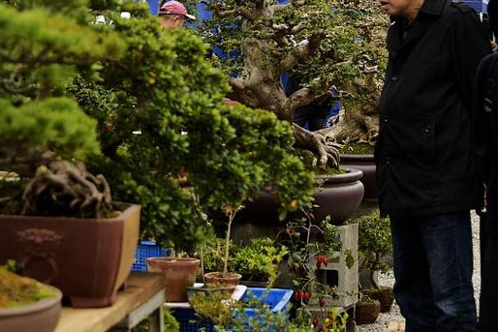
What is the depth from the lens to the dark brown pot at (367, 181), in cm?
684.8
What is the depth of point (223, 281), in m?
4.77
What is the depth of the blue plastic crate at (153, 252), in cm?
519.1
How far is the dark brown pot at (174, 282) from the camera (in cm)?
462.1
